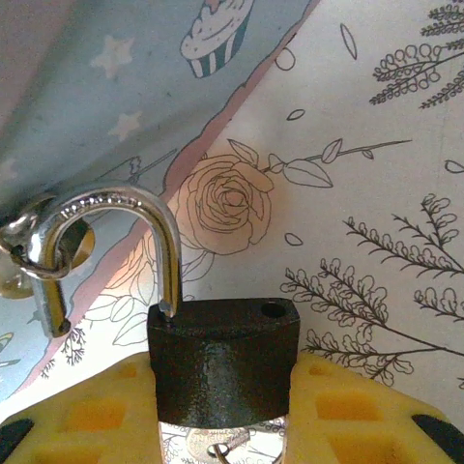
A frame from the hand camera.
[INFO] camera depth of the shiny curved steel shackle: 7.0 centimetres
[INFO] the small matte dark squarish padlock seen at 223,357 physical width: 3.2 centimetres
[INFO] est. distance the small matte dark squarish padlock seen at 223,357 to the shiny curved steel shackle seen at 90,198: 4.2 centimetres
